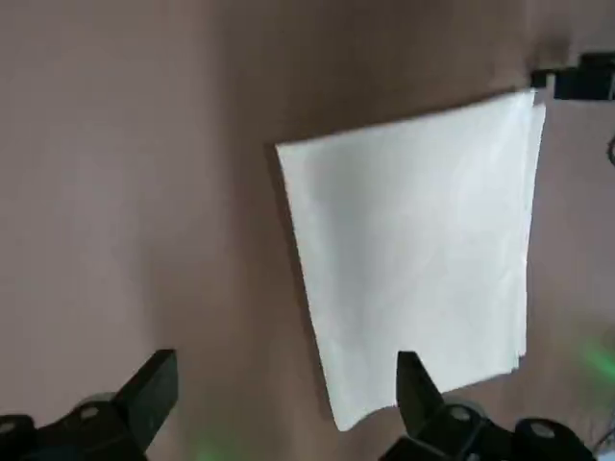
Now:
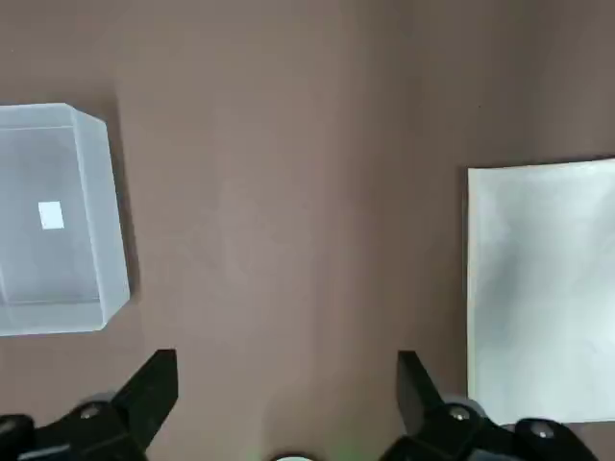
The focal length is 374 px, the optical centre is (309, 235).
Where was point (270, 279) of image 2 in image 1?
[58, 327]
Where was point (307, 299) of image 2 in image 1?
[115, 339]
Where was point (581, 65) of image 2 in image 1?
out of view
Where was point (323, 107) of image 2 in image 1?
[51, 88]
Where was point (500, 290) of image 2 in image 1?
[351, 287]
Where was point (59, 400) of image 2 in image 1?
out of view
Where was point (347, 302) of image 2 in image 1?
[168, 333]
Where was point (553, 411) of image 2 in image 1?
hidden
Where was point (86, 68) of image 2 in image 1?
out of view
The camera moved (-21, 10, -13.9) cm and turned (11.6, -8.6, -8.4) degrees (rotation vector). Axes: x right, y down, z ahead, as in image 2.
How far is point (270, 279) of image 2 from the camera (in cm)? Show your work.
Match in image 1: (58, 327)
Lens distortion: small
With the camera's turn undone = (58, 327) rotated by (-11.6, 8.6, 8.4) degrees = (105, 366)
Parallax in x = 105 − 270 = -165 px
Pixels from centre = 105 − 309 = -204 px
Depth = (focal length × move right − pixels from centre × move ahead) / parallax = (374 × (-21) − (-204) × (-13.9)) / (-165) = (-7854 − 2835.6) / (-165) = -10689.6 / (-165) = 64.8 cm
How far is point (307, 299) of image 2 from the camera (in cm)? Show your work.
Match in image 1: (115, 339)
Lens distortion: small
With the camera's turn undone = (115, 339) rotated by (-11.6, 8.6, 8.4) degrees = (153, 389)
Parallax in x = 153 − 307 = -154 px
Pixels from centre = 153 − 309 = -156 px
Depth = (focal length × move right − pixels from centre × move ahead) / parallax = (374 × (-21) − (-156) × (-13.9)) / (-154) = (-7854 − 2168.4) / (-154) = -10022.4 / (-154) = 65.1 cm
